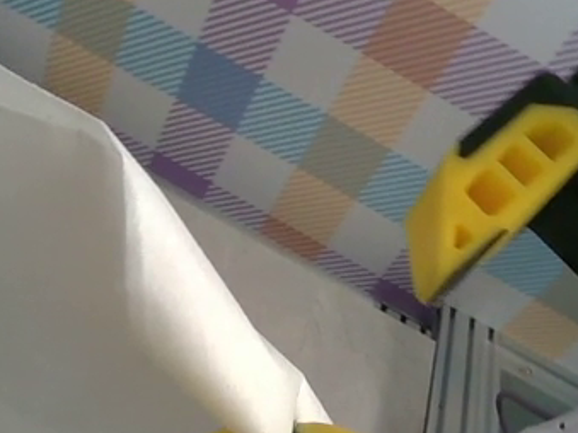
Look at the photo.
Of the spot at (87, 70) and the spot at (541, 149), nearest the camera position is the spot at (541, 149).
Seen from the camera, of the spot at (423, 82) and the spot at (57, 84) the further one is the spot at (57, 84).
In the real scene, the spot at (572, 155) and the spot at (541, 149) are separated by one centimetre, point to point.
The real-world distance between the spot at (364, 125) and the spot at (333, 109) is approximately four centimetres.
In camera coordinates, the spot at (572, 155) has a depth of eighteen centimetres.
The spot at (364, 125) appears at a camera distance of eighty centimetres.
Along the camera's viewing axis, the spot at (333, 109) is eighty centimetres out.
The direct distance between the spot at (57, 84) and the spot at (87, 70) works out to five centimetres.
